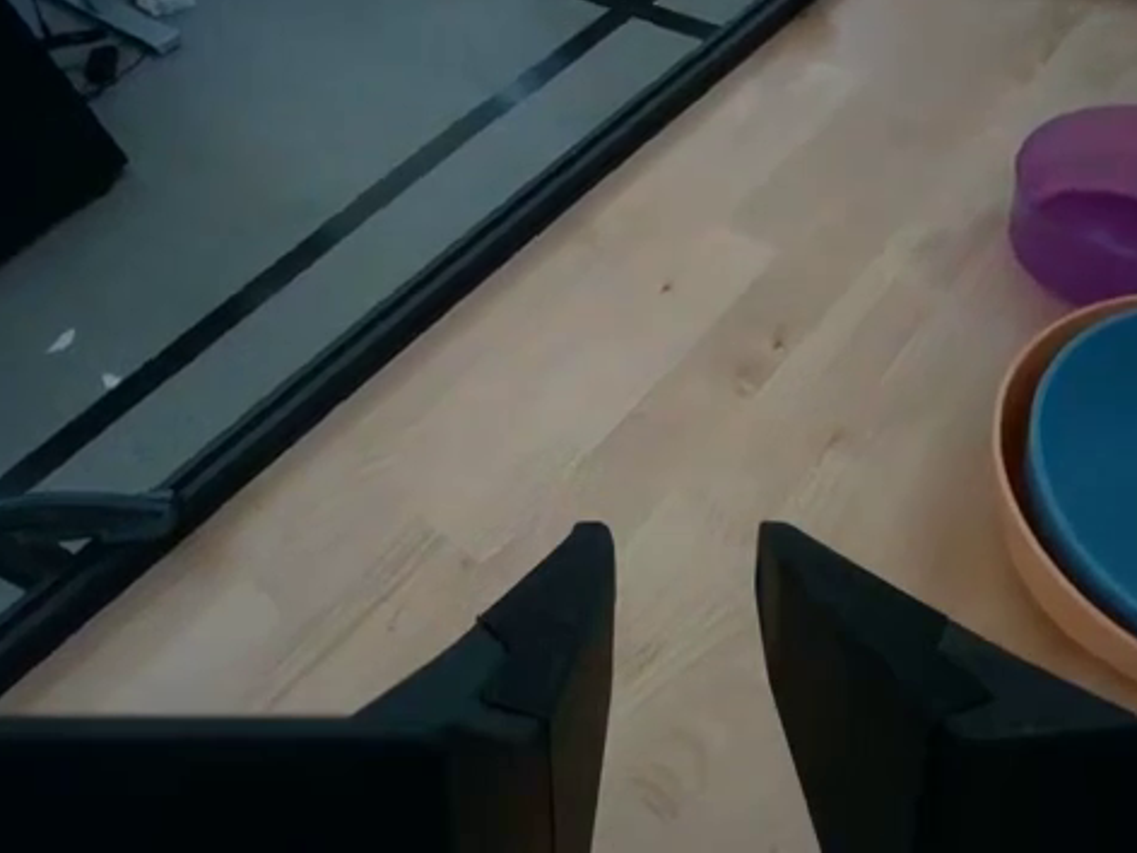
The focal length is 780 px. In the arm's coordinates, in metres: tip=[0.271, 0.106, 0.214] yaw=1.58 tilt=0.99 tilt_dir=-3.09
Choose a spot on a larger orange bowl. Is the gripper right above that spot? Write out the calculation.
Larger orange bowl: pixel (1017, 502)
Where the gripper would land: (689, 838)
Gap right in the picture ~ 0.127 m
Gap up in the picture ~ 0.101 m
Picture right, in the arm's axes = (cos(yaw), sin(yaw)) = (cos(1.58), sin(1.58)) = (-0.009, 1.000)
Picture up, in the arm's axes = (-sin(yaw), cos(yaw)) = (-1.000, -0.009)
Move = gap right * picture right + gap up * picture up = 0.127 * (-0.009, 1.000) + 0.101 * (-1.000, -0.009) = (-0.102, 0.126) m
Target = tip + move = (0.271, 0.106) + (-0.102, 0.126) = (0.169, 0.232) m
Length of the move = sqrt((-0.102)**2 + 0.126**2) = 0.162 m
Lined up (within 0.02 m)? 0.162 >= 0.02, so no
